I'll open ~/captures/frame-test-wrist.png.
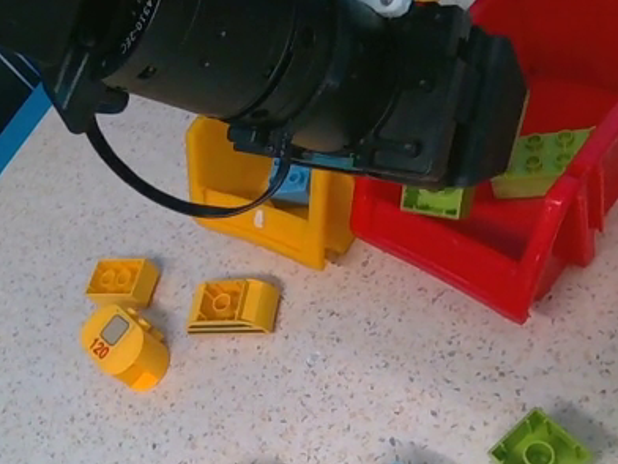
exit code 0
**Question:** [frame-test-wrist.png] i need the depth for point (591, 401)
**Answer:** 299 mm

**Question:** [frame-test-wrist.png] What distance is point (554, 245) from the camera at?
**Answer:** 308 mm

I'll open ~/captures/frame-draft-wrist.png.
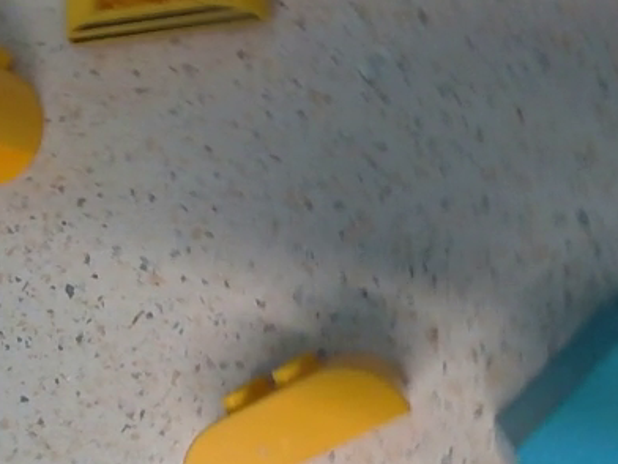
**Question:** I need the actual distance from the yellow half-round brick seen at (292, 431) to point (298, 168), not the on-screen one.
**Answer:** 78 mm

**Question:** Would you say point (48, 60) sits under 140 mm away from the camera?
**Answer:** no

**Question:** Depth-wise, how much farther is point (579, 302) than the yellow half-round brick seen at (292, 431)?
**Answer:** 24 mm

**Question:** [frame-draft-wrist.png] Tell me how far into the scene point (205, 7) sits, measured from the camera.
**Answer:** 176 mm

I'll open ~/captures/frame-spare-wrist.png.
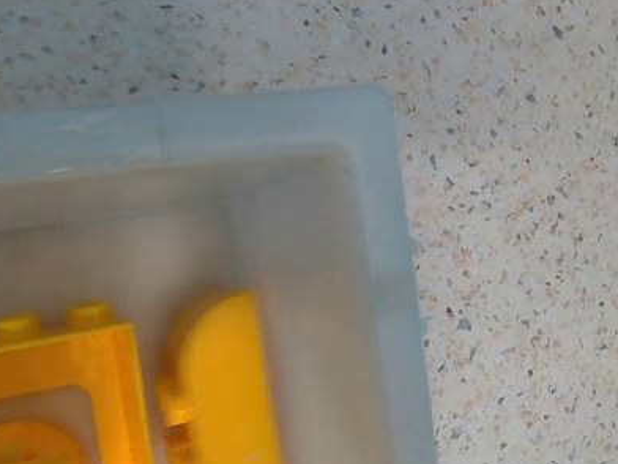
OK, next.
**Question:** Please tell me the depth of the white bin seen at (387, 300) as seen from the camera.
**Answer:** 105 mm

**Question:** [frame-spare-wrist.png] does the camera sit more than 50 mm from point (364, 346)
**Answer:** yes

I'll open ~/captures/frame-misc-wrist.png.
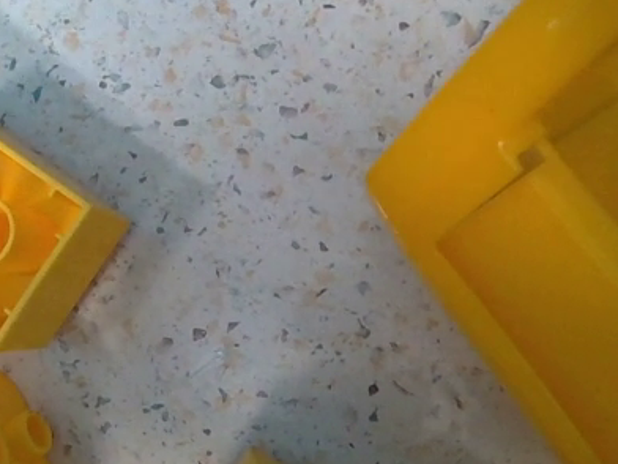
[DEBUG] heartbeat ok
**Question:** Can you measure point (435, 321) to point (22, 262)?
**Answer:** 78 mm

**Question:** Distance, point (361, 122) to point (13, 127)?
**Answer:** 75 mm

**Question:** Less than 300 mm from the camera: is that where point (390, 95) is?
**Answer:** yes

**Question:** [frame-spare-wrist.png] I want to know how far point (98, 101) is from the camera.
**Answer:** 165 mm

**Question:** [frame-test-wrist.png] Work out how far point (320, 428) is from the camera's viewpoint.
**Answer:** 344 mm

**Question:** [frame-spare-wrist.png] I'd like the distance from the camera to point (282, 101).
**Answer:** 101 mm

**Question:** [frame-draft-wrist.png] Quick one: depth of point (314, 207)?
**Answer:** 186 mm

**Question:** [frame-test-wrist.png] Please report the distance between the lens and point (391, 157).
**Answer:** 233 mm

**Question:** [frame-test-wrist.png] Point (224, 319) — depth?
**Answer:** 397 mm

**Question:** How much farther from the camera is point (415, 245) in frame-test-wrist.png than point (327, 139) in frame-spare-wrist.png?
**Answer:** 244 mm

